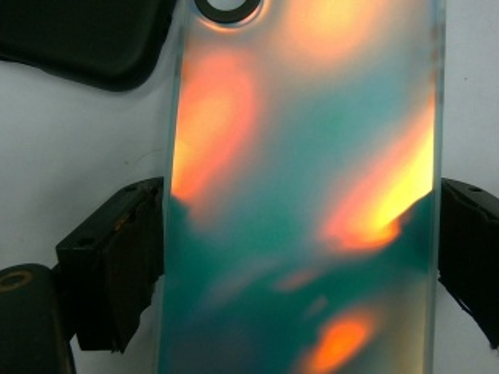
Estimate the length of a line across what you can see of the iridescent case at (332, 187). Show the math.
Actual size ≈ 6.6 cm
Edge pixels: (171, 183), (436, 190)
Size in pixels = sqrt((436 - 171)^2 + (190 - 183)^2) = 265 px
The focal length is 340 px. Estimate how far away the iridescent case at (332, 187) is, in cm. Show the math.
Depth = focal length * actual size / size in pixels = 340 * 6.6 / 265 = 8.5 cm
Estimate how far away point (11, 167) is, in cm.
10.3
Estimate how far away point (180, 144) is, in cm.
8.6
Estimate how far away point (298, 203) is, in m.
0.08
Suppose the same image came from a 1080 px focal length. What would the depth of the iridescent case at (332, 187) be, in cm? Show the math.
Depth = focal length * actual size / size in pixels = 1080 * 6.6 / 265 = 26.9 cm
